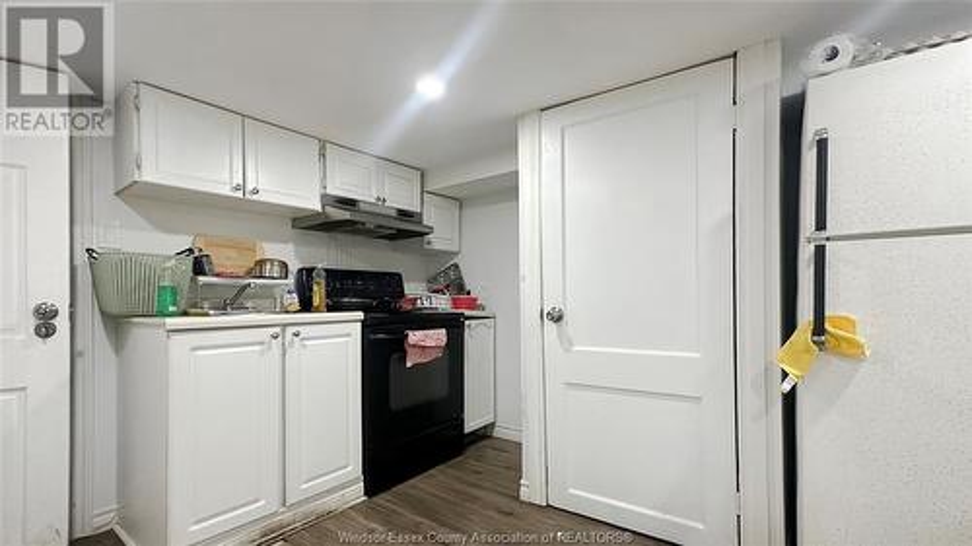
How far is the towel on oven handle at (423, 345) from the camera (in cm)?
254.9
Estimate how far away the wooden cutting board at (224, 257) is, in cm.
242.2
